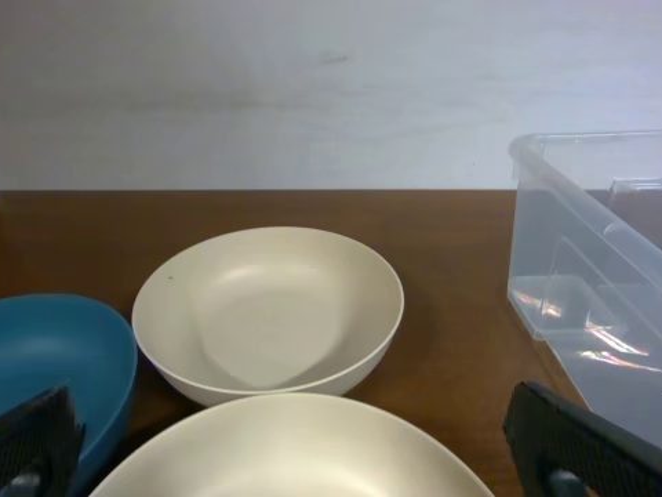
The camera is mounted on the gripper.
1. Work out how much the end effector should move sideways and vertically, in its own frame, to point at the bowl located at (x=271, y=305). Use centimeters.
left: 2.4 centimeters, down: 14.8 centimeters
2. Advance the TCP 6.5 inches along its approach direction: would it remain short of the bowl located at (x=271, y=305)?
yes
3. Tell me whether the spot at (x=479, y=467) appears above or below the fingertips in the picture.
below
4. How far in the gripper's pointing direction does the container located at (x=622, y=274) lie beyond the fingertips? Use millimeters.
approx. 136 millimeters
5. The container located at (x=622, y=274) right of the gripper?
yes
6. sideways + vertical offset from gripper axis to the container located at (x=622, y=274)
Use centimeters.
right: 17.3 centimeters, down: 4.3 centimeters
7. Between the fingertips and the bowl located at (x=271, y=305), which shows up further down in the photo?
the fingertips
